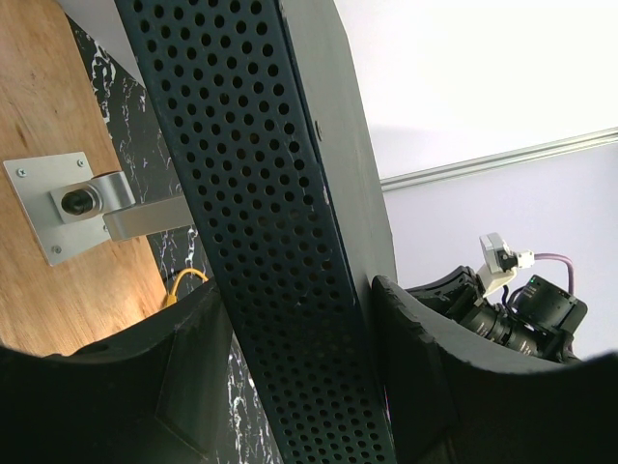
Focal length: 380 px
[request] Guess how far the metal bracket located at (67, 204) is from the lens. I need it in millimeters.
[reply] The camera sees the metal bracket located at (67, 204) at a depth of 339 millimeters.
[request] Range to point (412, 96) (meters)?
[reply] Point (412, 96) lies at roughly 0.701 meters from the camera.
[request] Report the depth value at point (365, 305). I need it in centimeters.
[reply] Point (365, 305) sits 12.2 centimeters from the camera.
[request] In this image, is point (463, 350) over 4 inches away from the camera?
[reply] No
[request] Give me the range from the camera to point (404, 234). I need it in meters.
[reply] The range from the camera to point (404, 234) is 1.019 meters.
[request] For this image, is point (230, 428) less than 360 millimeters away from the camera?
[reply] No
